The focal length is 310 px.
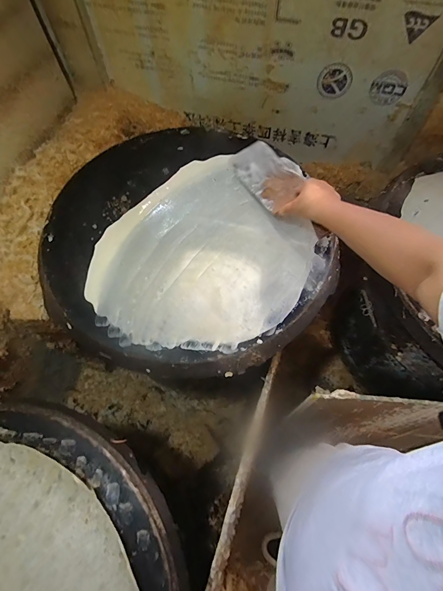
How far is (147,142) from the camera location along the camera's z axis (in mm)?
782

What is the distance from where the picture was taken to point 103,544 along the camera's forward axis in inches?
17.02

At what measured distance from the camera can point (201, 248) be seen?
0.64m

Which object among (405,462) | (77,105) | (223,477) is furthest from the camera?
(223,477)

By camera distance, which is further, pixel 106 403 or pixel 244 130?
pixel 106 403

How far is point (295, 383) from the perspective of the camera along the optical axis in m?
1.18

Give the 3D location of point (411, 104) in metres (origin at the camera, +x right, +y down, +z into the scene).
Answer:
(0.526, -0.531, 0.870)

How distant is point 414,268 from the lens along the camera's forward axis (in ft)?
1.24

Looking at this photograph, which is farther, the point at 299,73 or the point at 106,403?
the point at 106,403

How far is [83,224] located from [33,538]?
0.54m

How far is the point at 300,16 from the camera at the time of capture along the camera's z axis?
2.392 ft

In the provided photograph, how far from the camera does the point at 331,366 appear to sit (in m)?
1.04

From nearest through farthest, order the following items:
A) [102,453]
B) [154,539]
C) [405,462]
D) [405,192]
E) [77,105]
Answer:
[405,462] → [154,539] → [102,453] → [405,192] → [77,105]

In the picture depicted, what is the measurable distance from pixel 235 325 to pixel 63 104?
2.796ft

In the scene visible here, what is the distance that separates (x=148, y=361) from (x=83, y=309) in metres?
0.16

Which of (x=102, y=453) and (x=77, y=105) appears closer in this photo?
(x=102, y=453)

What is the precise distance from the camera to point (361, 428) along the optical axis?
0.82 m

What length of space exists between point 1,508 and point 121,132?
88.7cm

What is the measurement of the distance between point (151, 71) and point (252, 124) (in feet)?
1.08

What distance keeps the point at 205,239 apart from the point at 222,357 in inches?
9.59

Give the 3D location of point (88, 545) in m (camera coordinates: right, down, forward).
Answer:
(-0.183, 0.345, 0.432)

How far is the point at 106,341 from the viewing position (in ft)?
1.85

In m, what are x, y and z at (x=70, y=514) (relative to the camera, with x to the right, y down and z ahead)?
(-0.217, 0.313, 0.449)
